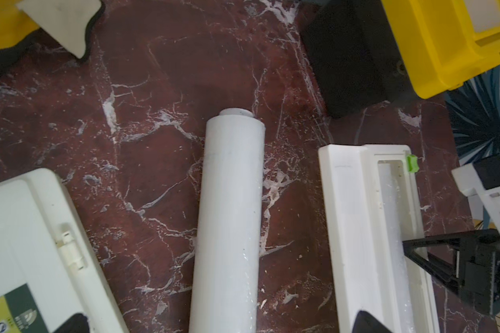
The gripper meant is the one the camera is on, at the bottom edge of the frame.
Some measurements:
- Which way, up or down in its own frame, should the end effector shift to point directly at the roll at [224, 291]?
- down
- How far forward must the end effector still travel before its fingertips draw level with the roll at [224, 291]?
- 0.113m
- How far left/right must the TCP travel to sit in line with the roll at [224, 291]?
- 0.005m right
